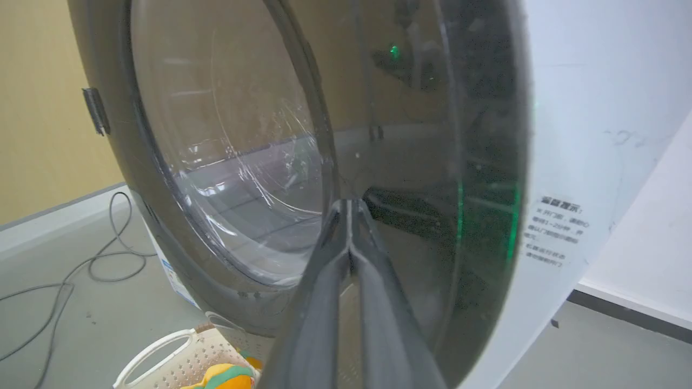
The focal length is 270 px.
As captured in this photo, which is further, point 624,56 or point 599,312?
point 599,312

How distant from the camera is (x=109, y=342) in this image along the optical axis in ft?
1.786

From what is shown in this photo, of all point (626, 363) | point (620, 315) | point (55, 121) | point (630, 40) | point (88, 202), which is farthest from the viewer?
point (88, 202)

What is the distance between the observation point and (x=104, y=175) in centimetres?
90.3

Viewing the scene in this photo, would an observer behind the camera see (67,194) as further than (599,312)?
Yes

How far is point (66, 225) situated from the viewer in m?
0.852

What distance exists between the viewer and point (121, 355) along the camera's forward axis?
0.523 m

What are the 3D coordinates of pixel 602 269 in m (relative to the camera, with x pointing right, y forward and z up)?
(0.644, 0.639, -0.193)

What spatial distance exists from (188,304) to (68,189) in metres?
0.622

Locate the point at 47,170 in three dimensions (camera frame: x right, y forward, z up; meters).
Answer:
(-0.901, 0.764, 0.066)

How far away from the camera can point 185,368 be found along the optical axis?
41.4 cm

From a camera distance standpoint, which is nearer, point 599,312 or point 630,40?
point 630,40

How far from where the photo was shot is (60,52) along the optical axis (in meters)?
0.698

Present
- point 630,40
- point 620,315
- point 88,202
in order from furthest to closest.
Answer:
point 88,202
point 620,315
point 630,40

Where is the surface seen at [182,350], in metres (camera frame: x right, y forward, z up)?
(-0.255, 0.408, -0.248)

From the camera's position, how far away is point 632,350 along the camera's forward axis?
57.1 centimetres

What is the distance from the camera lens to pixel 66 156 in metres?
0.794

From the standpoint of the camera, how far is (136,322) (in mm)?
587

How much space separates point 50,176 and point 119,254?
33.5 centimetres

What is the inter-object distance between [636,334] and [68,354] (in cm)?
128.8

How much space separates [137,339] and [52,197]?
0.608 metres

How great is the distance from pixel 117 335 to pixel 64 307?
0.617ft

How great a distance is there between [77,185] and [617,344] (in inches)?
62.60
